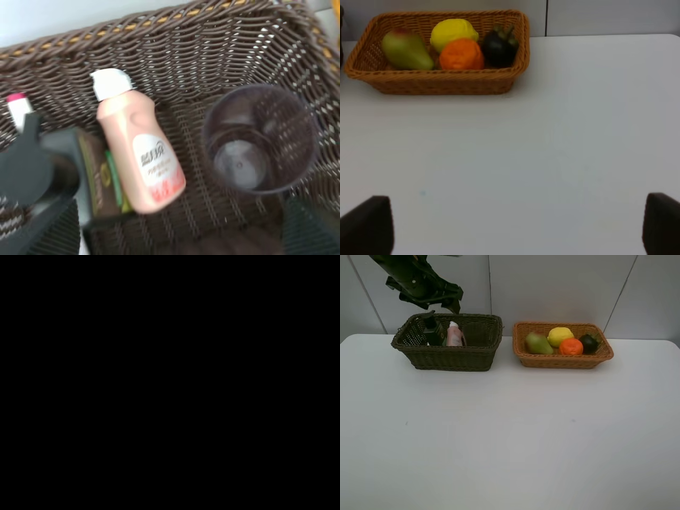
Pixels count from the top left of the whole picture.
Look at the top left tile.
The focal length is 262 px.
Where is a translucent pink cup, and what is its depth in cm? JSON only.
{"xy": [260, 140], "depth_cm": 25.3}
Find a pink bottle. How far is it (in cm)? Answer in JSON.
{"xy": [139, 154], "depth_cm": 19.9}
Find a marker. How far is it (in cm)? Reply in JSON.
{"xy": [16, 108], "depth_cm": 21.5}
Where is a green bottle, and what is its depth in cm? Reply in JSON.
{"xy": [80, 175], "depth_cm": 15.7}
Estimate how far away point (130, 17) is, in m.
0.197
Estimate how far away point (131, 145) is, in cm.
19.9
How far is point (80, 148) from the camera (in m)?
0.165
